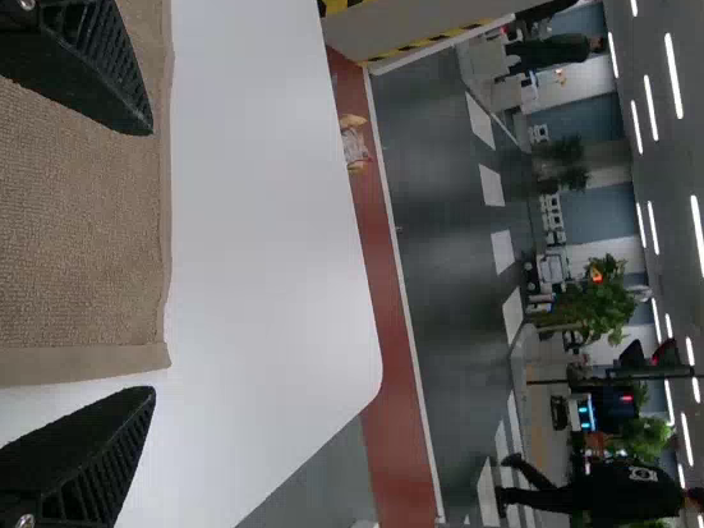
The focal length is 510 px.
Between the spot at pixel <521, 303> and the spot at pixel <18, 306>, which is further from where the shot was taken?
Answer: the spot at pixel <521, 303>
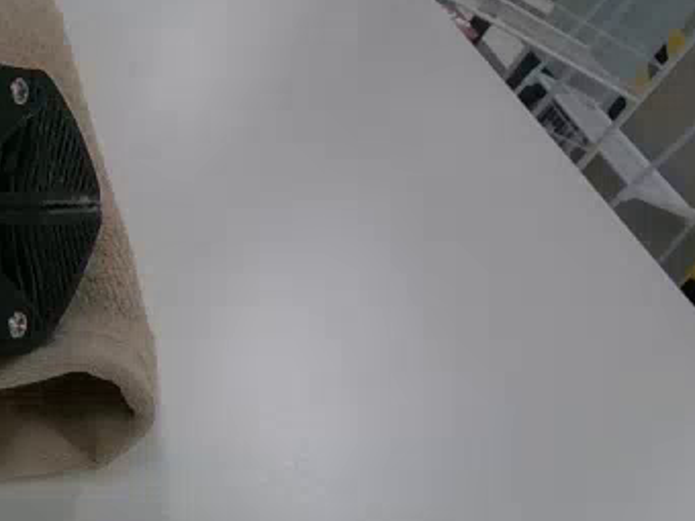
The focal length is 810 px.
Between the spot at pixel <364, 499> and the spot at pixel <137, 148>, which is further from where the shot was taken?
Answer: the spot at pixel <137, 148>
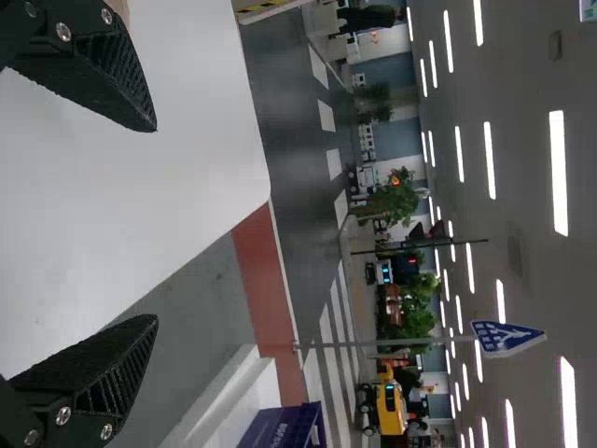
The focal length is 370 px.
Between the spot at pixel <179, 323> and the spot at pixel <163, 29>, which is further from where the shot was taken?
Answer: the spot at pixel <179, 323>
